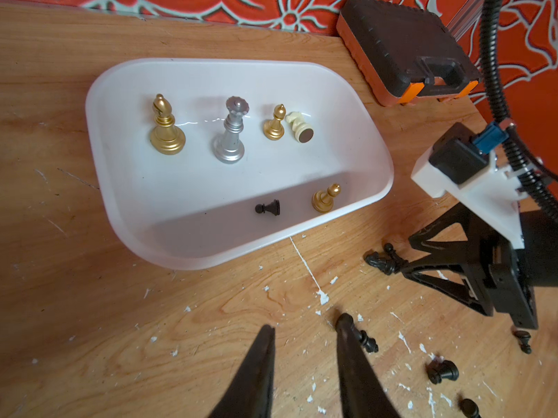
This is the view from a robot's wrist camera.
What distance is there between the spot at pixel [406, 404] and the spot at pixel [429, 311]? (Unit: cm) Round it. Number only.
9
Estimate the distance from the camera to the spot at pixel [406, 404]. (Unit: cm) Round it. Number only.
21
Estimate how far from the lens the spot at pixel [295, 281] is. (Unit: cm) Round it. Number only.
23
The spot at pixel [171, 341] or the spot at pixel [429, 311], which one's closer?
spot at pixel [171, 341]
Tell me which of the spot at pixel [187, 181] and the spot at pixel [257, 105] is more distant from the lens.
spot at pixel [257, 105]
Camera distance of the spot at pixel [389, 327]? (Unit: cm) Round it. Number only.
24
